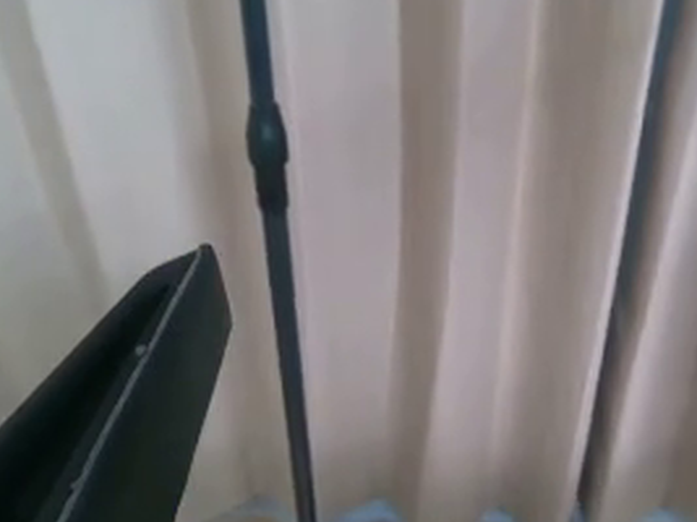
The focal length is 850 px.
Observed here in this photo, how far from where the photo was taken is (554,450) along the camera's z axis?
47.37 inches

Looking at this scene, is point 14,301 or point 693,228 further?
point 14,301

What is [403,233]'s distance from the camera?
105.4cm

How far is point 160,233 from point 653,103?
59.9 cm

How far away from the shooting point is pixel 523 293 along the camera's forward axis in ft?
3.610

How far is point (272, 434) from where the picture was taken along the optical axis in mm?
1320

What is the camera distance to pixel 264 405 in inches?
50.71

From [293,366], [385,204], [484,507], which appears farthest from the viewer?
[484,507]

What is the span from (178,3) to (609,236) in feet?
1.731

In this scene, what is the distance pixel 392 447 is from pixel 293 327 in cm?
50.4

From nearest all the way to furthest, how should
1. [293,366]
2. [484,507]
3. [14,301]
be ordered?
[293,366]
[14,301]
[484,507]

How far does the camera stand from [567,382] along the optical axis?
1117 mm

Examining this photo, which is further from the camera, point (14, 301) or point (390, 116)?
point (14, 301)

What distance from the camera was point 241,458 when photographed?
138.4cm

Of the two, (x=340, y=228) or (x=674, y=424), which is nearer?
(x=340, y=228)

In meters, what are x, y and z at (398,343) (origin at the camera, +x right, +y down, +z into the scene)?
(0.069, 0.112, 1.162)

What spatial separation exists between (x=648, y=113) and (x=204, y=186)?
525mm

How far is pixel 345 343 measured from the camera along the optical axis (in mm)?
1167

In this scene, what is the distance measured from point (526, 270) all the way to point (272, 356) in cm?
37.9

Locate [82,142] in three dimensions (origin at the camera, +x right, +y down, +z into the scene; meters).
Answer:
(-0.281, -0.126, 0.985)

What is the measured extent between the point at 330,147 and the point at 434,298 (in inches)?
8.86

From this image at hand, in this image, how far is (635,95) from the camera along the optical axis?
0.861 meters

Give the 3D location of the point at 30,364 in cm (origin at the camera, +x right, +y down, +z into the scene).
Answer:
(-43.3, 14.5, 125.4)
